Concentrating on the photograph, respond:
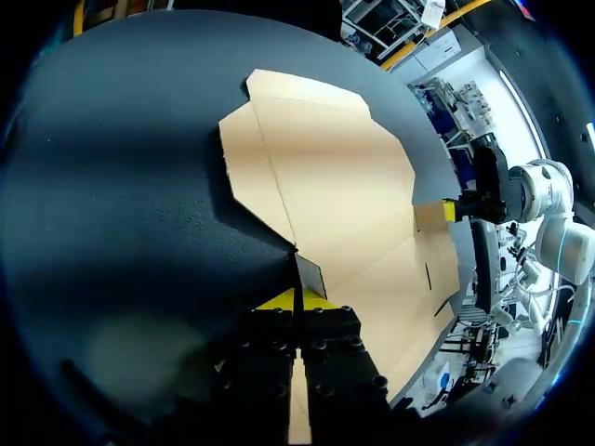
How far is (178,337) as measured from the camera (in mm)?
84

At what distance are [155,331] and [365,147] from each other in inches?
10.27

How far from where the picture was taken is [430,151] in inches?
15.08

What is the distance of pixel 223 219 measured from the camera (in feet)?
0.39

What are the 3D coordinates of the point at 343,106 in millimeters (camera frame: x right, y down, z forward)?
(57, -143, 218)

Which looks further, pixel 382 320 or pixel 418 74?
pixel 418 74

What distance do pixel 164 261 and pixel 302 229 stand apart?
96mm

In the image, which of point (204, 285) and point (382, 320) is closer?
point (204, 285)

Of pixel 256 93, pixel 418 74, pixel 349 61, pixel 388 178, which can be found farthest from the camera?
pixel 418 74

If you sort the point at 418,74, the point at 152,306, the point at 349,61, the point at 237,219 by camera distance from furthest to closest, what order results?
the point at 418,74 → the point at 349,61 → the point at 237,219 → the point at 152,306

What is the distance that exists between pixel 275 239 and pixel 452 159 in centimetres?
450.1

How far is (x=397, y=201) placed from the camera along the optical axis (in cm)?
22.0

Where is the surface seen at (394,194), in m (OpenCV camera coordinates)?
(0.117, -0.029, 0.220)

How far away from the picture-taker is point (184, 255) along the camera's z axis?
0.10m

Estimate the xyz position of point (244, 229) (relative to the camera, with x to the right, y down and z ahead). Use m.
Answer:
(-0.035, 0.008, 0.123)

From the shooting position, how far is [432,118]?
3.04 meters

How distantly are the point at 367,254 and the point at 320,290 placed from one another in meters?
0.08

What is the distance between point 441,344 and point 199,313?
38.4 centimetres

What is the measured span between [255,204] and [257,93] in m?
0.11

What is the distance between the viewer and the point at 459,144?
278.5 centimetres

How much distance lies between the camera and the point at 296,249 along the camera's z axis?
13.7 cm

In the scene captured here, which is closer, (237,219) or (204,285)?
(204,285)

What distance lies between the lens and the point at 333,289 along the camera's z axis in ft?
0.47
